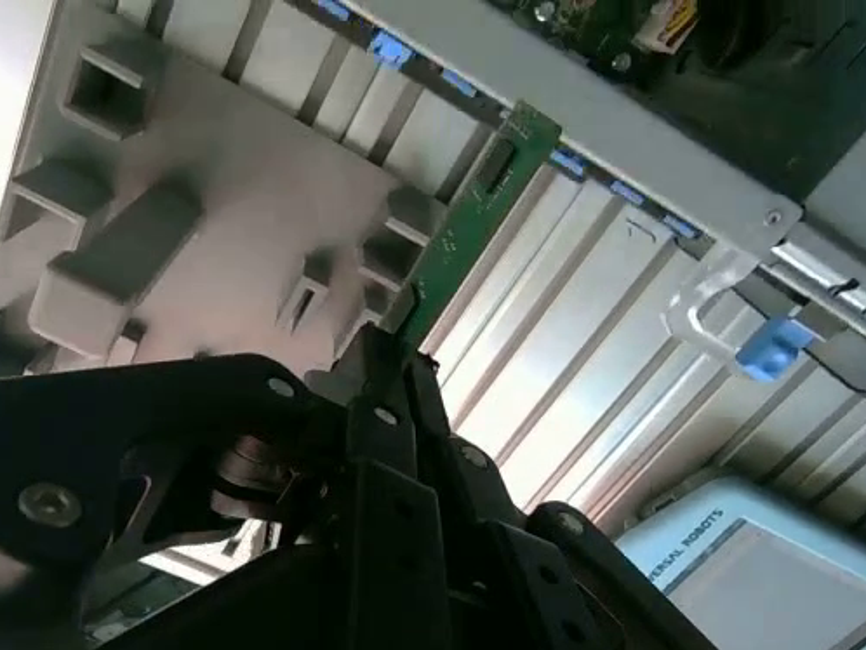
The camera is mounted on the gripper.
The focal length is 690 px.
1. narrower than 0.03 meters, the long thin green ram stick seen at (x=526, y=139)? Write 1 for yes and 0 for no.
1
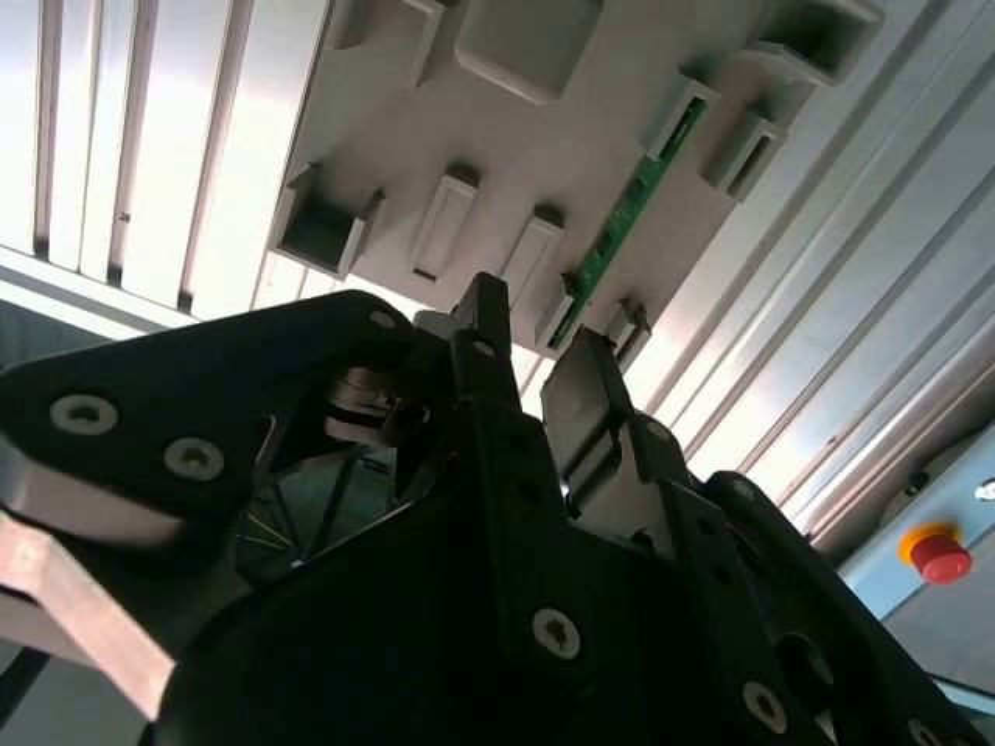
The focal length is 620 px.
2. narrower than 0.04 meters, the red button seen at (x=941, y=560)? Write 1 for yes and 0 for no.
1
